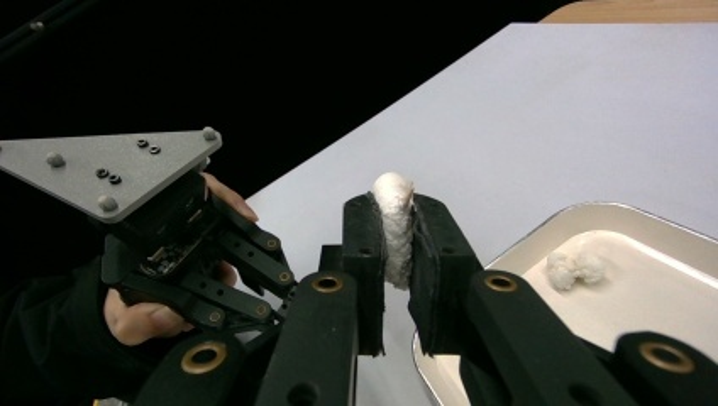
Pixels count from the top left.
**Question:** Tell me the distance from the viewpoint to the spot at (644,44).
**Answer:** Roughly 34.3 cm from the viewpoint.

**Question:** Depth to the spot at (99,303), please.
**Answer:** Maybe 22.7 cm.

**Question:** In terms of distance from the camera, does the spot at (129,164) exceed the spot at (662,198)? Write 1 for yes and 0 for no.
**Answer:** 0

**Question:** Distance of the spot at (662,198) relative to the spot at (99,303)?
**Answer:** Approximately 35.1 cm.

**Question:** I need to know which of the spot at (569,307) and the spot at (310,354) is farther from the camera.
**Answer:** It would be the spot at (569,307).

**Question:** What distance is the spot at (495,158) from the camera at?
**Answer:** Roughly 32.6 cm from the viewpoint.

